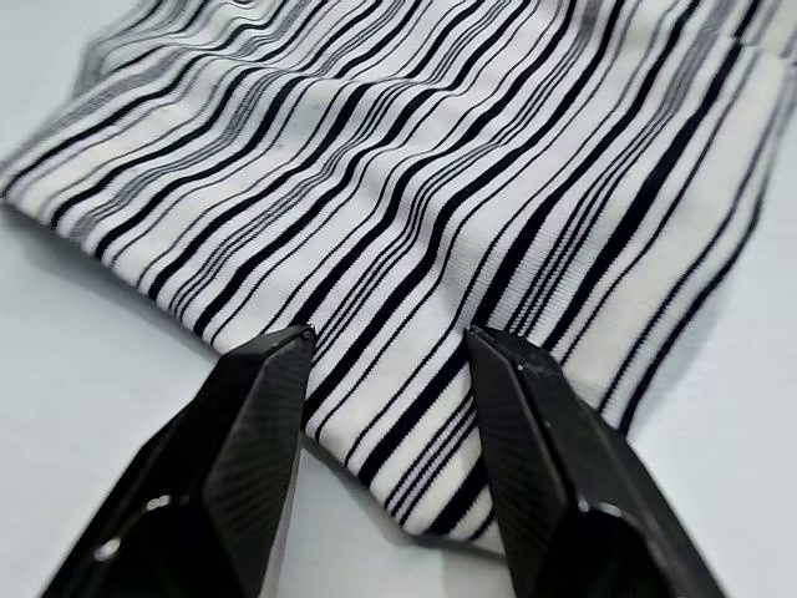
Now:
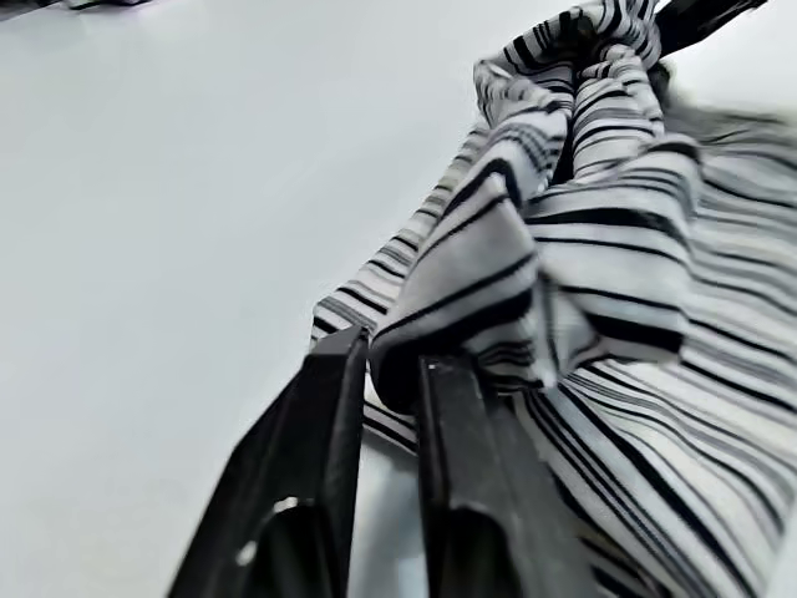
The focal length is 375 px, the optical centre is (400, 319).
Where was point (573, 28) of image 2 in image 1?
out of view
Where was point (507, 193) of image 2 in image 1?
moved
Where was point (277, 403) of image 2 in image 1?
on the gripper
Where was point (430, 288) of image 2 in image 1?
moved
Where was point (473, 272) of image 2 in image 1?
moved
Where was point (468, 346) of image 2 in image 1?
moved
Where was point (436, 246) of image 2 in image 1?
moved
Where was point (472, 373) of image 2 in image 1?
on the gripper
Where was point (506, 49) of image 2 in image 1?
out of view
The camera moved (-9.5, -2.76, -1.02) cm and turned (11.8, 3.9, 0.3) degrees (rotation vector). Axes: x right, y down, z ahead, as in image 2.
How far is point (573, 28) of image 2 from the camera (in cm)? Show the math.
Match in image 1: out of view, so can't triangulate
Depth by eye ≈ 15.6 cm
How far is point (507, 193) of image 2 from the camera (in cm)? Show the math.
Match in image 1: it moved, so can't triangulate
Depth by eye ≈ 7.1 cm
